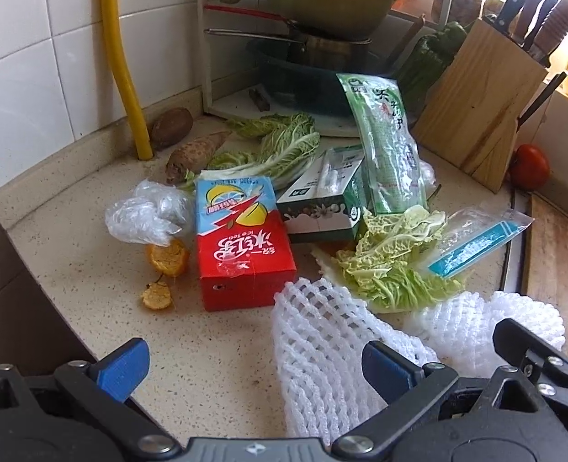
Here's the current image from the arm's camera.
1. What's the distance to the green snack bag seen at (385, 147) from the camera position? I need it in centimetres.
Looks like 29.2 centimetres.
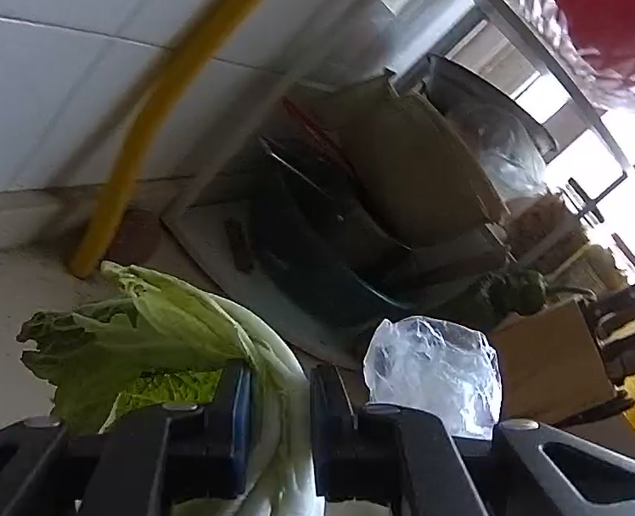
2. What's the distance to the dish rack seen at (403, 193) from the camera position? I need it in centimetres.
Looks like 55.4 centimetres.
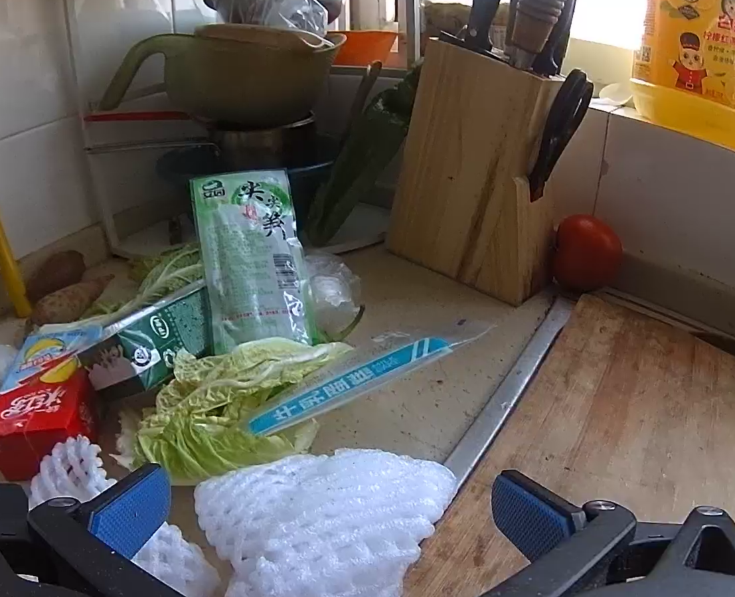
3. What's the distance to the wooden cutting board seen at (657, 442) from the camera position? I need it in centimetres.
Looks like 24.9 centimetres.
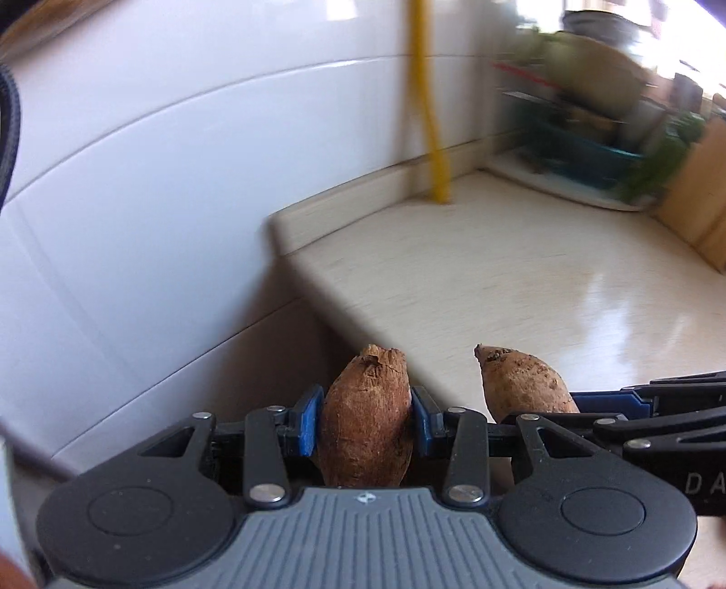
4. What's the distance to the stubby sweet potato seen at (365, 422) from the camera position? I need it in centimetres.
Looks like 10.2 centimetres.
